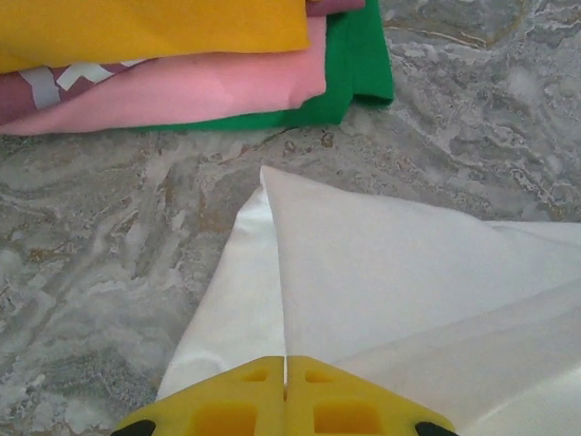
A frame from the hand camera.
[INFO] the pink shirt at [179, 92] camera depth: 20.1 cm.
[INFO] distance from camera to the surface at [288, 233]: 20.4 cm.
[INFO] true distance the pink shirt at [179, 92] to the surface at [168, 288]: 10.0 cm.
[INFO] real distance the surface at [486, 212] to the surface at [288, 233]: 10.2 cm.
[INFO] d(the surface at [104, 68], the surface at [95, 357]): 14.5 cm.
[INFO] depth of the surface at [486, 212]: 21.5 cm.
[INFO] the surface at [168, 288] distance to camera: 21.6 cm.
